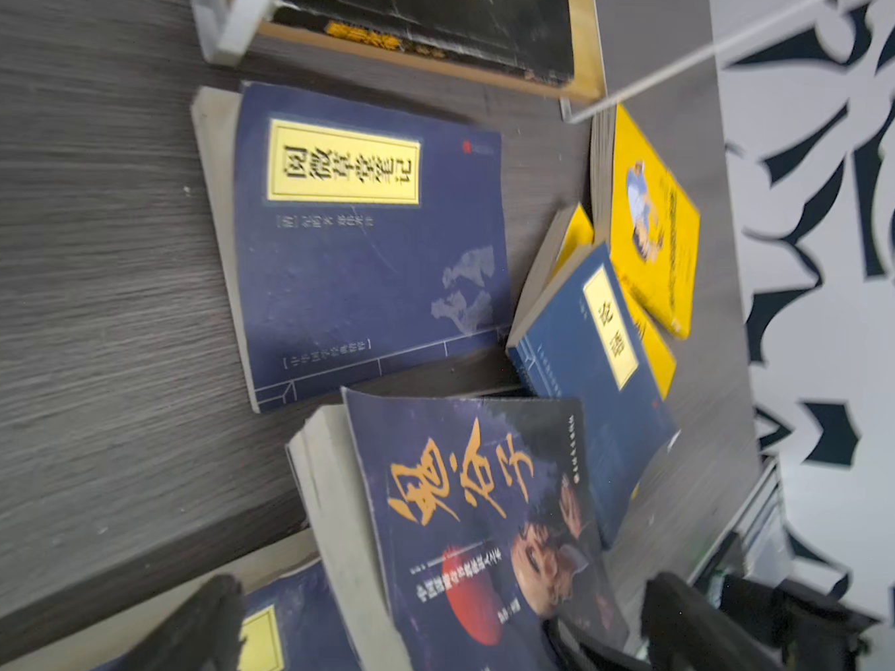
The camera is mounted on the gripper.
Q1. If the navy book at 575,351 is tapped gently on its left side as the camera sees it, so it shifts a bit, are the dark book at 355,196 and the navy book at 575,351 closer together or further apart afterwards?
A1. further apart

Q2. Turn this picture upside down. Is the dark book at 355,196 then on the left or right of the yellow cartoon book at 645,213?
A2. right

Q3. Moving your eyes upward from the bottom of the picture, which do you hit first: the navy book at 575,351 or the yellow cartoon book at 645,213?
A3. the navy book

